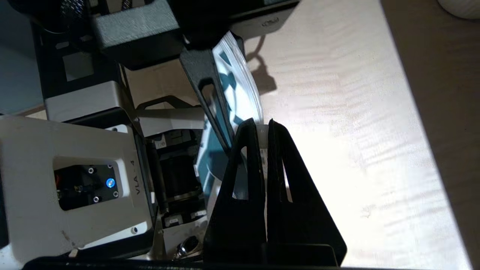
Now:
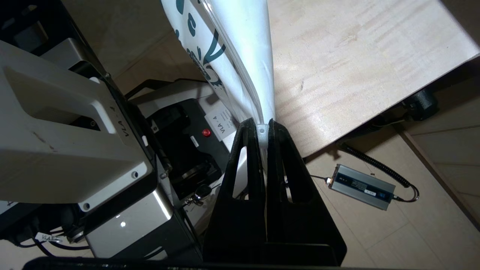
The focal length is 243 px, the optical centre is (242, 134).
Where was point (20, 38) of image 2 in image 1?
[68, 62]
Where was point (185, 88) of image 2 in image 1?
[203, 117]
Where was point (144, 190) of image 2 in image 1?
[139, 248]
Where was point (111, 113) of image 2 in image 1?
[130, 169]
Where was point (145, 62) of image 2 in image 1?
[173, 68]
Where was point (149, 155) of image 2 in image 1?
[153, 211]
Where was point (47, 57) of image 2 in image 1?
[86, 93]
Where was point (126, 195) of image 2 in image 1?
[120, 246]
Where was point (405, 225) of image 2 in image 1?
out of view
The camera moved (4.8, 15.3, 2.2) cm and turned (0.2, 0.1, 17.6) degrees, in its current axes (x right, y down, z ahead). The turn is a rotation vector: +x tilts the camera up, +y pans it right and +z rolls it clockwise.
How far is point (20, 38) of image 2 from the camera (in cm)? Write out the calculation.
In image 1: (68, 62)
Lens distortion: small
With the camera's turn undone = (68, 62) rotated by (-0.2, -0.1, -17.6) degrees = (54, 119)
Parallax in y = 119 - 38 = 81 px
Pixels from centre = 119 - 134 = -15 px
Depth = (focal length * move down - pixels from centre * move ahead) / parallax = (243 * 15.3 - (-15) * 2.2) / 81 = (3717.9 - (-33)) / 81 = 3750.9 / 81 = 46.3 cm
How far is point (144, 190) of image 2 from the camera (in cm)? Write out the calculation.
In image 1: (139, 248)
Lens distortion: small
With the camera's turn undone = (139, 248) rotated by (-0.2, -0.1, -17.6) degrees = (178, 275)
Parallax in y = 275 - 190 = 85 px
Pixels from centre = 275 - 134 = 141 px
Depth = (focal length * move down - pixels from centre * move ahead) / parallax = (243 * 15.3 - 141 * 2.2) / 85 = (3717.9 - 310.2) / 85 = 3407.7 / 85 = 40.1 cm
